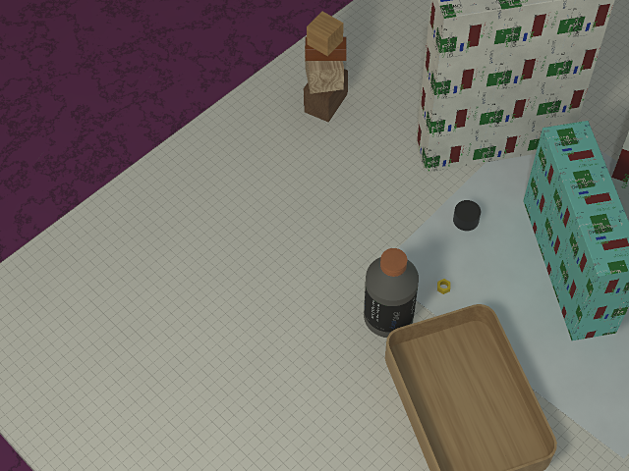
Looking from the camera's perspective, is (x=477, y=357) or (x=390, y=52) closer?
(x=477, y=357)

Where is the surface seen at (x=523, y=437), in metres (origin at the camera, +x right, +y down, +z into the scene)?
(0.241, 0.233, 1.267)

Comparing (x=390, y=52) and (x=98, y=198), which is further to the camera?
(x=390, y=52)

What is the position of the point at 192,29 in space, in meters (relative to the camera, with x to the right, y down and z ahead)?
(-0.274, -0.462, 2.461)

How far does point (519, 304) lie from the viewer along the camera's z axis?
4.470ft

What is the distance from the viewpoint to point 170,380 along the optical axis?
1.315 metres

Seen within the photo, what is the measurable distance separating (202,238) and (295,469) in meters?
0.335

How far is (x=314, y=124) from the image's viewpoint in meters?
1.518

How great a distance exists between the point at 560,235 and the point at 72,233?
2.035 feet

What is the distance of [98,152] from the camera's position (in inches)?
89.83

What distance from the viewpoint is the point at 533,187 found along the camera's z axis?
54.70 inches

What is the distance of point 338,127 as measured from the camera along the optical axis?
1515 millimetres

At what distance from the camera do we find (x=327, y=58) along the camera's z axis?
1.447 meters

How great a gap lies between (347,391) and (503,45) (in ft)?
1.464

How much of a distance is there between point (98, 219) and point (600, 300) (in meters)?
0.644

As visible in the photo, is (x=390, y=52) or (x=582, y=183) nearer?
(x=582, y=183)

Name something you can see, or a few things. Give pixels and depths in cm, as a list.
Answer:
- block (324, 33): 140.1 cm
- tray (468, 394): 129.6 cm

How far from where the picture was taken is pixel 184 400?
130.0 cm
